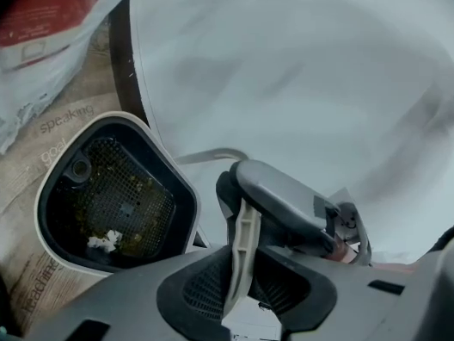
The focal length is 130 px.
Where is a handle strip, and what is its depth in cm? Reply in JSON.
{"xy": [242, 242], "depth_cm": 9.5}
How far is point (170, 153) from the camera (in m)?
0.279
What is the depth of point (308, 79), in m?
0.164
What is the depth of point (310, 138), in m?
0.216
